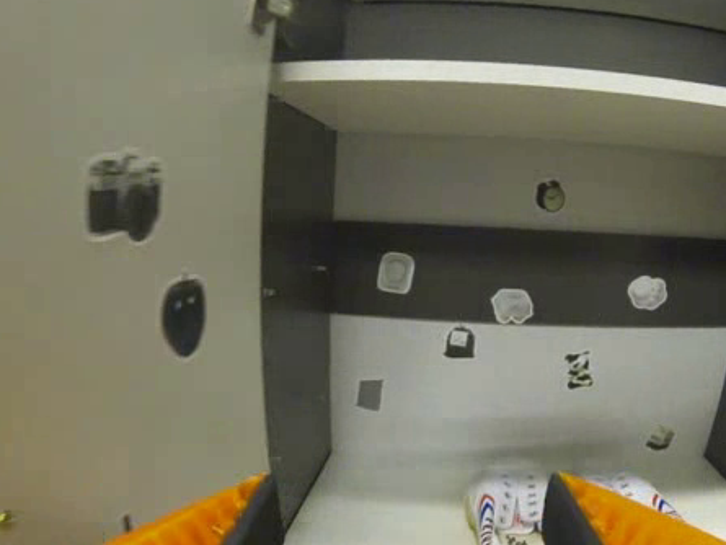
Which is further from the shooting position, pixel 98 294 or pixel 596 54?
pixel 596 54

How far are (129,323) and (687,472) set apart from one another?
64.6 centimetres

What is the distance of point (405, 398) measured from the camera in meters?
0.628

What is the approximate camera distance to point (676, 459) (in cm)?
55.3

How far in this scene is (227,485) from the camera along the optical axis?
0.911ft

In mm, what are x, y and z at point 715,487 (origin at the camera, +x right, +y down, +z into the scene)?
(411, 301, 470)

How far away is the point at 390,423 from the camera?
637 mm

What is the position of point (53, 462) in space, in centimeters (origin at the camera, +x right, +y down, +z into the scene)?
(-10.5, 7.2, 14.2)

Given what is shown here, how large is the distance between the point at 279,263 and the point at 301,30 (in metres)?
0.216

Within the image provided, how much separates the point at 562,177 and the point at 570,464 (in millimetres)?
411

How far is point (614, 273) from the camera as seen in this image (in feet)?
1.806

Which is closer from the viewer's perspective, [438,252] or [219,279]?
[219,279]

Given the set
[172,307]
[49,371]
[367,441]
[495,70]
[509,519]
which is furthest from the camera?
[367,441]

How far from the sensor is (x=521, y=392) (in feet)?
1.955

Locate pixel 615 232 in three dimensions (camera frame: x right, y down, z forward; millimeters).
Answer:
(287, -50, 543)

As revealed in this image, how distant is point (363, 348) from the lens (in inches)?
24.75

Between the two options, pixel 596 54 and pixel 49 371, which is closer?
pixel 49 371

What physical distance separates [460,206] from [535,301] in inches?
5.97

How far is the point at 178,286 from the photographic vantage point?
0.751ft

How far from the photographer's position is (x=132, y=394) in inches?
7.61

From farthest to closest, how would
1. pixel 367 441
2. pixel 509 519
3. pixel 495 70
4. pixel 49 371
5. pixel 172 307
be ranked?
pixel 367 441 > pixel 509 519 > pixel 495 70 > pixel 172 307 > pixel 49 371

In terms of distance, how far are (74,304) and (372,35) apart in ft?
1.752

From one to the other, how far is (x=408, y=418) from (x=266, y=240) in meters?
0.369
